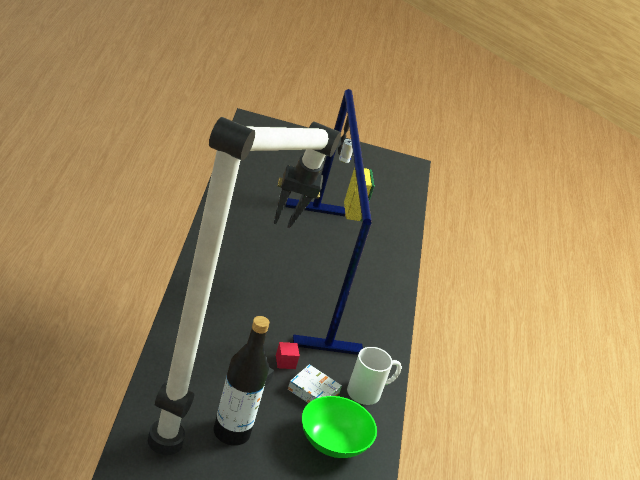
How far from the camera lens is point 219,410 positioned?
7.578ft

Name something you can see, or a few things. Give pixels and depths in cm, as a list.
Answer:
- box (313, 385): 248.0 cm
- cube (287, 355): 251.8 cm

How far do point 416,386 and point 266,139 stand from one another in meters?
2.152

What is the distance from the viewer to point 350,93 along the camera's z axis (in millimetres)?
2815

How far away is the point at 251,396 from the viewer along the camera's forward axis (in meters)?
2.253

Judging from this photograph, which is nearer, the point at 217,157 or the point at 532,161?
the point at 217,157

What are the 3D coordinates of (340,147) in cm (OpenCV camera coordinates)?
(5.0, -22.5, 284.6)

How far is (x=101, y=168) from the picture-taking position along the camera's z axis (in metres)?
4.536

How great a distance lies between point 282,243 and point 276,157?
1.253 feet

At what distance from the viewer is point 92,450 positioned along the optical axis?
3421mm

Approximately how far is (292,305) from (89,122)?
232.0 cm

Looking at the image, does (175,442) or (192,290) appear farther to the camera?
(175,442)

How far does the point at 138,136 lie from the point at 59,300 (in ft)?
3.554

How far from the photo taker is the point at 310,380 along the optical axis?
2.490m

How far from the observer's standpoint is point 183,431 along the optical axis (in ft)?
7.492

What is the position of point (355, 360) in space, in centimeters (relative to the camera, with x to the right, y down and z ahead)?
(7.9, 26.9, 261.5)

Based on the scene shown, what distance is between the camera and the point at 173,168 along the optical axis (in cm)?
464.8

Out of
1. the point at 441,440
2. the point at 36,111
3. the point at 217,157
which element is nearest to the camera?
the point at 217,157
